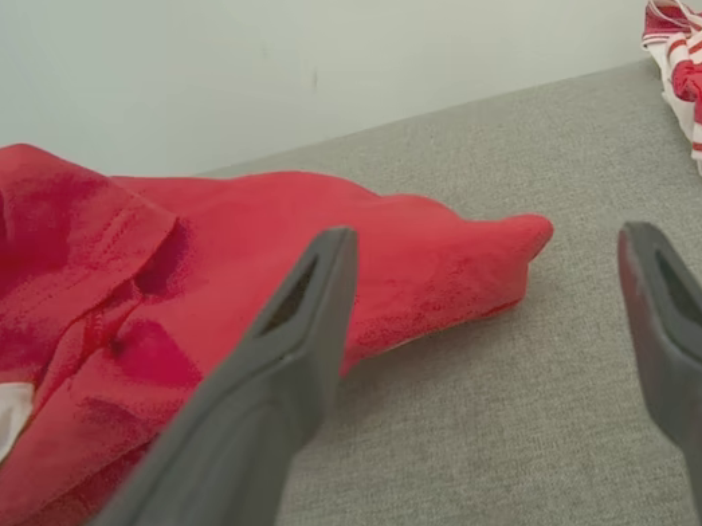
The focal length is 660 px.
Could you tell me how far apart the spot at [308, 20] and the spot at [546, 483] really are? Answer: About 20.0 inches
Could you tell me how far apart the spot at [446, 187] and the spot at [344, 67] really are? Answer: About 12.4 inches
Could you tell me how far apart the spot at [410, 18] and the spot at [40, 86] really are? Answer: About 13.6 inches
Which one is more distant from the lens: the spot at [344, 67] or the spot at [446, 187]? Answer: The spot at [344, 67]
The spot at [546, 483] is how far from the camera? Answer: About 7.4 inches
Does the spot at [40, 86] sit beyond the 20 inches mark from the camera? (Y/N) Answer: Y
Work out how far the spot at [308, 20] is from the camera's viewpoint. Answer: About 23.6 inches
